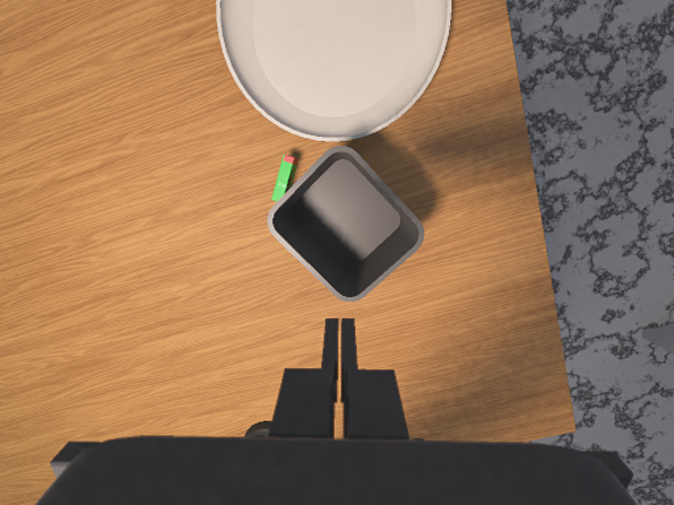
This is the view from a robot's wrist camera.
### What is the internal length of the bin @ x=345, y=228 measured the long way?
12.5 cm

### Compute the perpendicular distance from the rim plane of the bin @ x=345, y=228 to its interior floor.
11.4 cm

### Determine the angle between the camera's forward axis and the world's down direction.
14 degrees

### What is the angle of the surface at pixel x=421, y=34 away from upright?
66 degrees

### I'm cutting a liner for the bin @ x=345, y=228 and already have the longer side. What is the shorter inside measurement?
10.9 cm

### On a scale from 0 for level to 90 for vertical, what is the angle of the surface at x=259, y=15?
1 degree

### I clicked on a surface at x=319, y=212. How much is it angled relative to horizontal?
0 degrees

